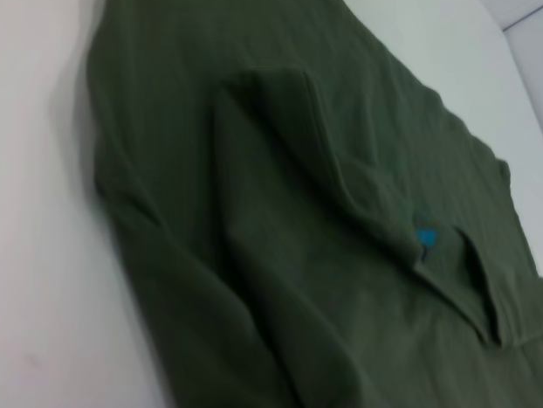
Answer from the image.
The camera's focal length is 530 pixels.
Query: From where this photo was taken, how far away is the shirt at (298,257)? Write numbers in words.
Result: Twenty-six centimetres
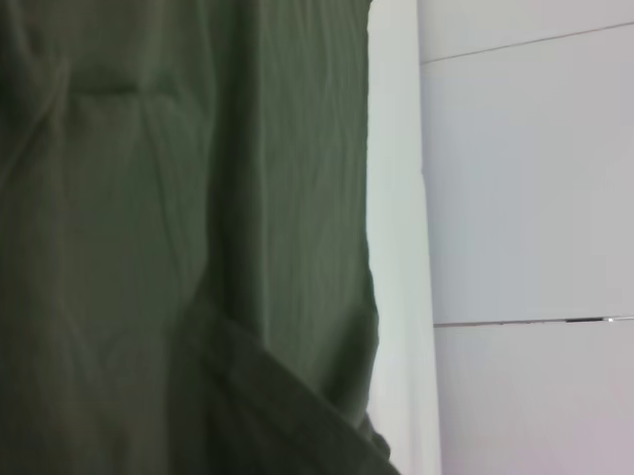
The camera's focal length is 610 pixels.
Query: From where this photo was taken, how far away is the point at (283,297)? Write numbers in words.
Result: Thirty-one centimetres
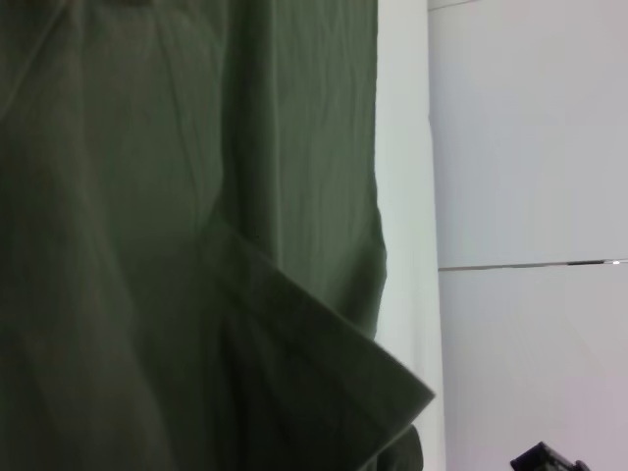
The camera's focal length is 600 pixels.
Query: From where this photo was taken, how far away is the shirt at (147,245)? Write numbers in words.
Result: Eighteen centimetres
